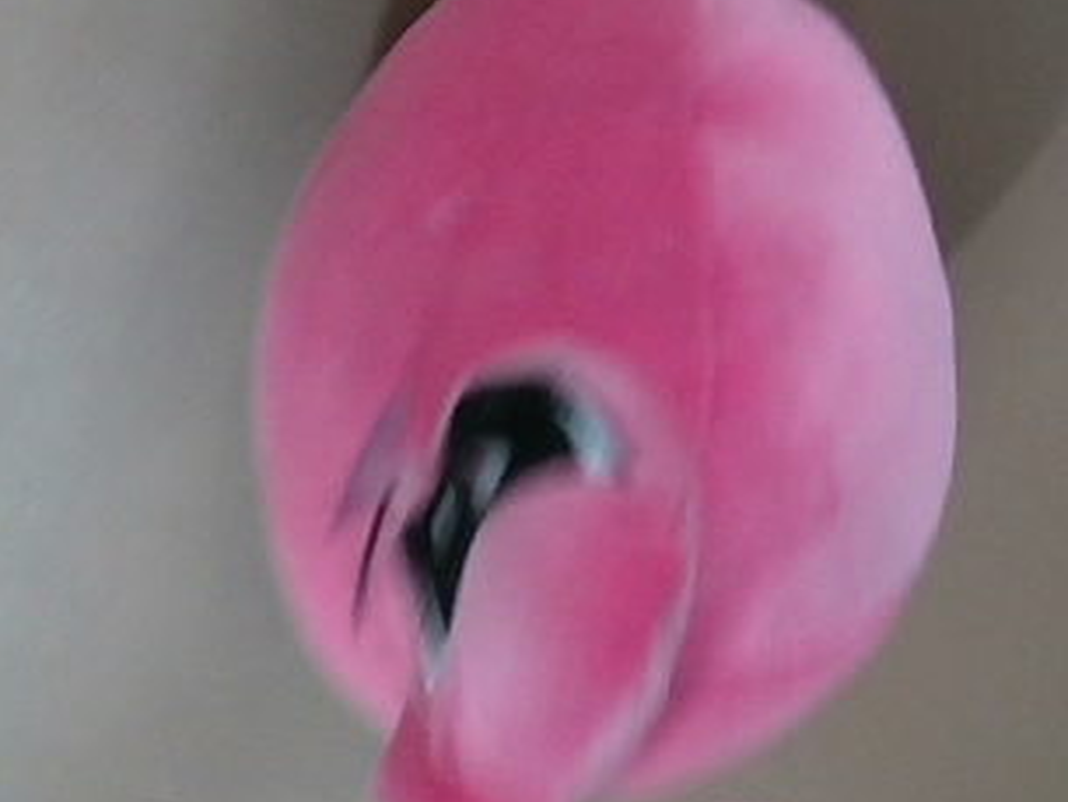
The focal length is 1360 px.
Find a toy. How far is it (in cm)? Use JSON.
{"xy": [607, 348], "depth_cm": 20.5}
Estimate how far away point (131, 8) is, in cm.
31.5
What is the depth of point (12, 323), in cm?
36.6
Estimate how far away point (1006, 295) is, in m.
0.369
